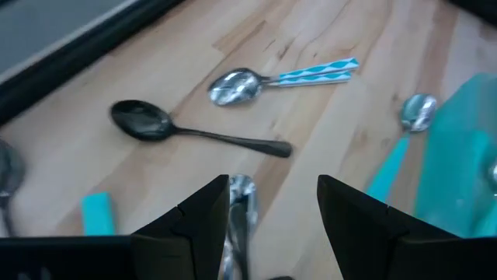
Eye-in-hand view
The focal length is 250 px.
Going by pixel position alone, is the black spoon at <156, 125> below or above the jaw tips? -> above
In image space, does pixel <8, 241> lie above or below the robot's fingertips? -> below
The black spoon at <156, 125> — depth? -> 22.3 cm
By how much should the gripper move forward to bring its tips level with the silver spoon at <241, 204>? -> 8.0 cm
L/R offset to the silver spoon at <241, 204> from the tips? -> 1.8 cm to the left
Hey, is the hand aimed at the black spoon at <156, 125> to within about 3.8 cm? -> no
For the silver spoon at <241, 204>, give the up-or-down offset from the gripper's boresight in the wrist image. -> 6.3 cm down
